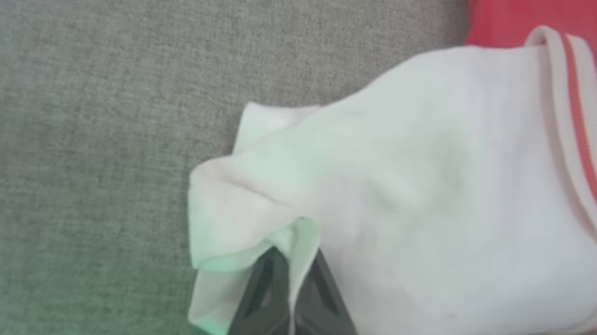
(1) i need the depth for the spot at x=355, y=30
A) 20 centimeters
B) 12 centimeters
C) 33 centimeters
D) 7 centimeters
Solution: B
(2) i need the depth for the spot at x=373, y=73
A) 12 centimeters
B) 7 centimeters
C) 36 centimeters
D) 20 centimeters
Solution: A
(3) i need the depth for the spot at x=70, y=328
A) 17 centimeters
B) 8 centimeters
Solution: B
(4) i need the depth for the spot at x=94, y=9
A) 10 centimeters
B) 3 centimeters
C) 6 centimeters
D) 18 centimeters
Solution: A
